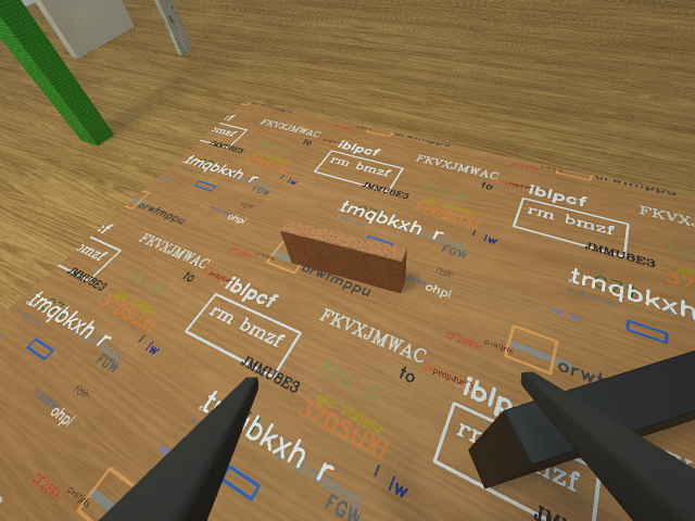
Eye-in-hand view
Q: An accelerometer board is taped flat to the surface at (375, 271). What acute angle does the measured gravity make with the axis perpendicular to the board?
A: 90 deg
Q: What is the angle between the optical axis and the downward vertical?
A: 37 deg
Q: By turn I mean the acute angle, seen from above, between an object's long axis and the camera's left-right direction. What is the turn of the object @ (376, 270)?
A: 22 deg
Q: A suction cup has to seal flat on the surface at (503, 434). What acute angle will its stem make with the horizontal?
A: 0 deg
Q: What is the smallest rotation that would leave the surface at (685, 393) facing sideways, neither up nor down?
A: 90 deg
